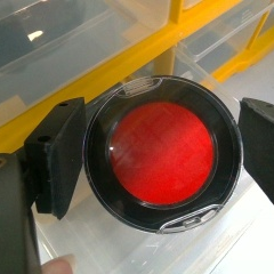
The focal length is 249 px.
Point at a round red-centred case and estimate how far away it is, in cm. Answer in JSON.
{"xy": [162, 154], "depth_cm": 8.9}
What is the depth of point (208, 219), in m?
0.08
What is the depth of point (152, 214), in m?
0.08
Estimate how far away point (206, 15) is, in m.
0.15
